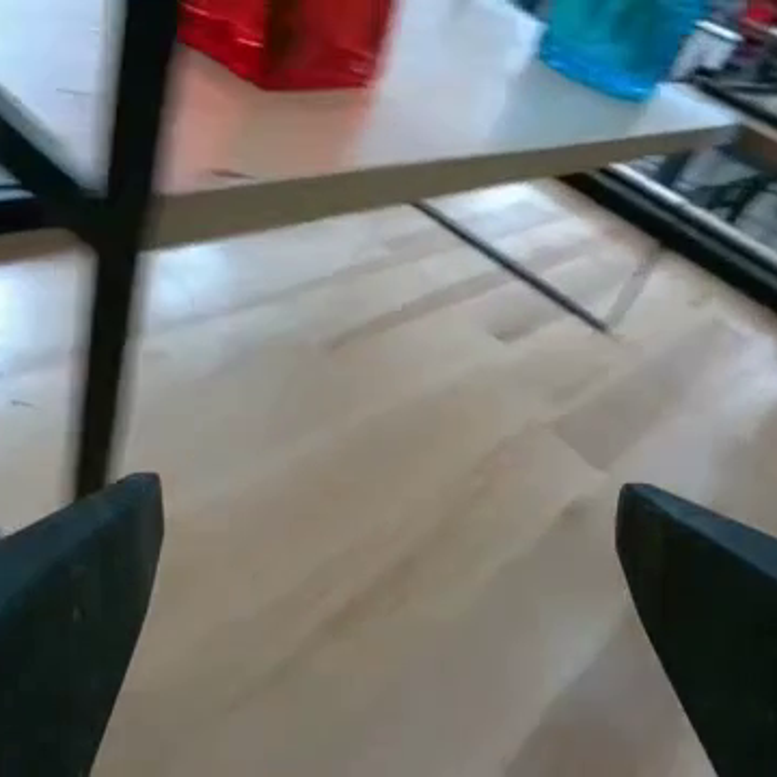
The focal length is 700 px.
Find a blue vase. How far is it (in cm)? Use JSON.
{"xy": [614, 39], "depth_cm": 31.5}
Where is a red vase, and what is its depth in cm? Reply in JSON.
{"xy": [296, 44], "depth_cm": 17.1}
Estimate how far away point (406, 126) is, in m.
0.187
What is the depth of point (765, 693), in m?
0.077
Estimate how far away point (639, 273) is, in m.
0.583
